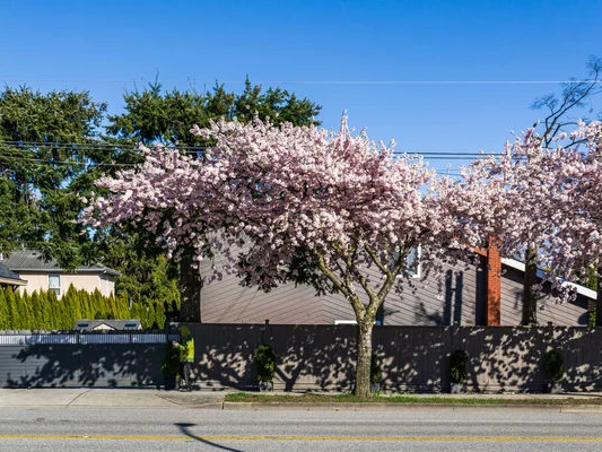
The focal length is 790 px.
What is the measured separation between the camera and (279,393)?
21.6m

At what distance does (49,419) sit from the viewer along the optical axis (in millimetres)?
16204

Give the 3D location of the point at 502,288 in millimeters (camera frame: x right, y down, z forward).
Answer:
(7819, 2438, 30801)

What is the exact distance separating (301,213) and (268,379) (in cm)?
581

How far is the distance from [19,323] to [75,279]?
51.1 ft

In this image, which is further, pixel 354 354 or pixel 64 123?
pixel 64 123

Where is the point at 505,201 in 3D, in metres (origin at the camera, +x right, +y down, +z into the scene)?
(5.32, -0.63, 20.60)

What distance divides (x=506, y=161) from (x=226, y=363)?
9.78 metres

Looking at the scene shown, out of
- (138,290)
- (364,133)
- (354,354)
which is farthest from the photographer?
(138,290)

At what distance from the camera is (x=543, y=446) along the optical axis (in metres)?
13.0

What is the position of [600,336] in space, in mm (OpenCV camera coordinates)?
(8945, 3291, 23704)

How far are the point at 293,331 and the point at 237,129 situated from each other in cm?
677

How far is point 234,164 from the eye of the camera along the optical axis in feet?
62.1

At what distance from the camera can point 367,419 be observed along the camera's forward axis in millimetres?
16847

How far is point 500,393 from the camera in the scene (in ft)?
75.2

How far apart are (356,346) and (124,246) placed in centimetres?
4352

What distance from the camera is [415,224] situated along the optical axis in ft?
65.4

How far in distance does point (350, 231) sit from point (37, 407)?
8.77 meters

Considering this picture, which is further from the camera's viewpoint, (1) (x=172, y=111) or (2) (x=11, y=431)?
(1) (x=172, y=111)

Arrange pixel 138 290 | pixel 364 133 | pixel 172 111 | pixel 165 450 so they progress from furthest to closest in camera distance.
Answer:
pixel 138 290 > pixel 172 111 > pixel 364 133 > pixel 165 450

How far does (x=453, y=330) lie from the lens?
23.4m

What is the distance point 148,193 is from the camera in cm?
1916

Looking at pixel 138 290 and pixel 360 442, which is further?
pixel 138 290
